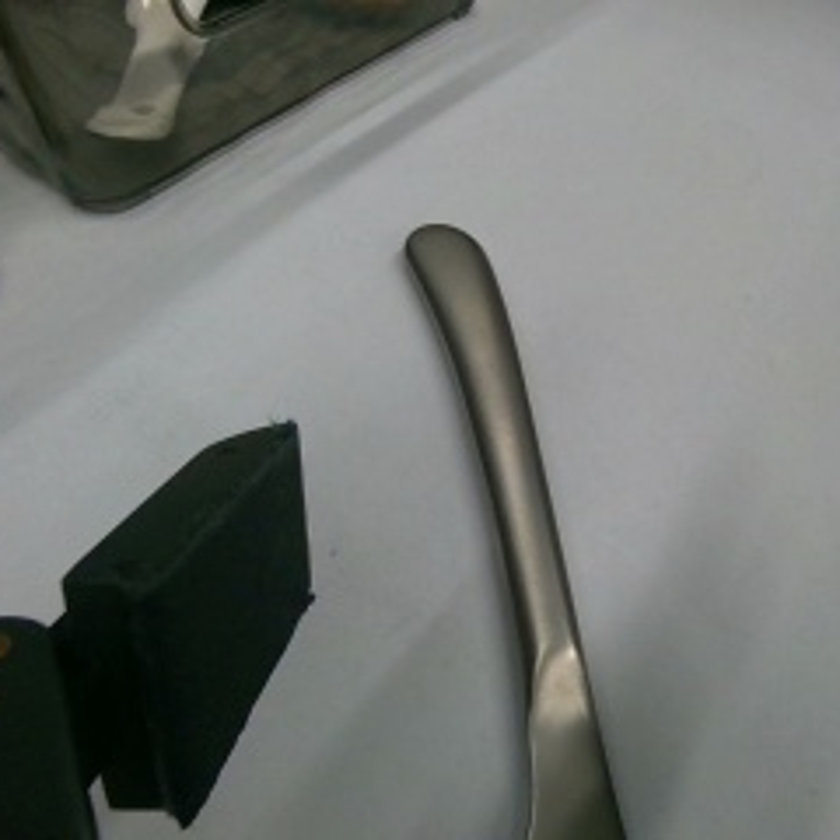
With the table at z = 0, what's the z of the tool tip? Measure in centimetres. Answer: roughly 3.3 cm
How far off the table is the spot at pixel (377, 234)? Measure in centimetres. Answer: roughly 0.0 cm
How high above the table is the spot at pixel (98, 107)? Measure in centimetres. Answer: roughly 2.6 cm
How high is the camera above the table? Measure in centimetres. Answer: roughly 12.8 cm
